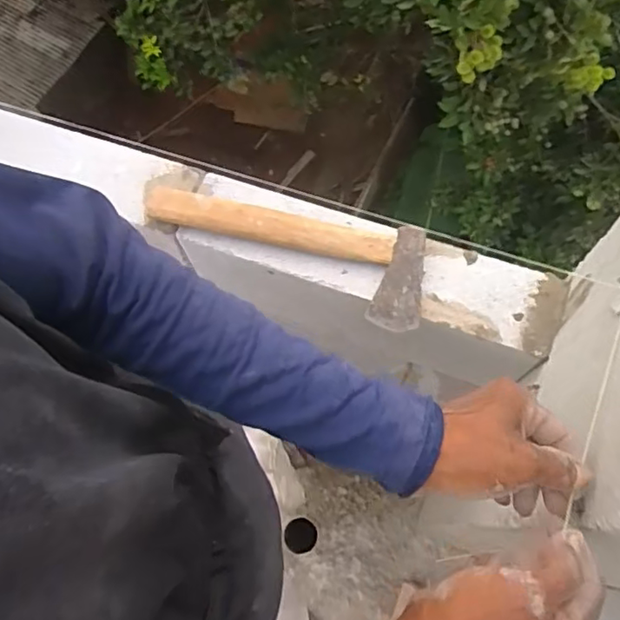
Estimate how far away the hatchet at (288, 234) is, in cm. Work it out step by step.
Edge pixels: (146, 215), (423, 261)
Physical size ≈ 32.6 cm
Size in the image = √((423 - 146)² + (261 - 215)²) = 281 px
Focal length ≈ 600 px
Depth = focal length · physical size / size in the image = 600 · 32.6 / 281 = 69.6 cm
